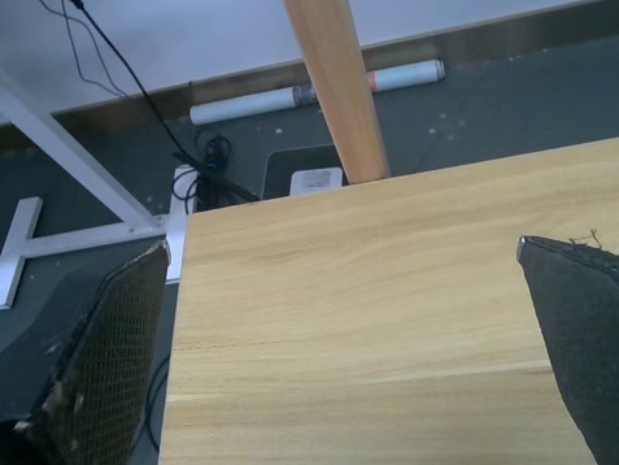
which is nearer, the spot at (166, 207) or the spot at (194, 426)
A: the spot at (194, 426)
B: the spot at (166, 207)
A
Can you tell how far the spot at (303, 459) is from the camera?
A: 215 mm
B: 110 mm
A
Which is at less depth: the spot at (160, 218) or the spot at (100, 298)?
A: the spot at (100, 298)
B: the spot at (160, 218)
A
Let me know the depth of the spot at (226, 434).
A: 867 mm
B: 556 mm
C: 229 mm
D: 356 mm
C
distance camera the spot at (519, 161)
A: 993 mm
B: 255 mm
C: 401 mm
D: 631 mm
B
Give the 3D distance separating the spot at (194, 426) and the spot at (100, 298).
A: 183 mm
B: 50 mm
C: 119 mm
D: 77 mm
A
